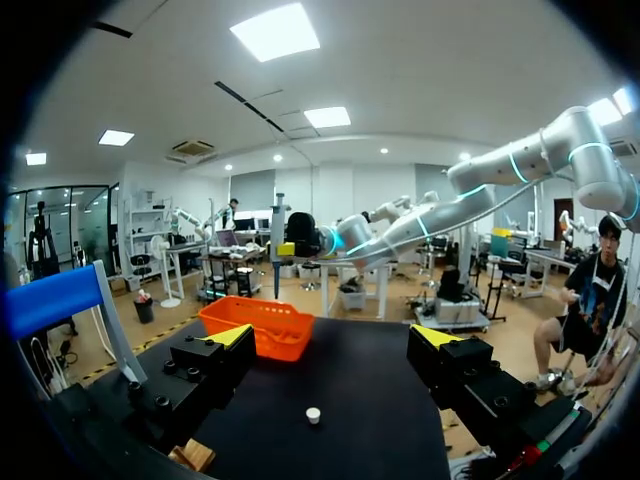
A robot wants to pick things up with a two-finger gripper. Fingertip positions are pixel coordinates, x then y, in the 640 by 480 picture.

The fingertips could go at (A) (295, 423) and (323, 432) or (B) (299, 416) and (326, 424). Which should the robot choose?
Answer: B

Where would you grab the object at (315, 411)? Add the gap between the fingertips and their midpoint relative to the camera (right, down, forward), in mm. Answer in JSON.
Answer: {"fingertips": [[300, 419], [326, 418]], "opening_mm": 41, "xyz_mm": [-28, 276, 266]}

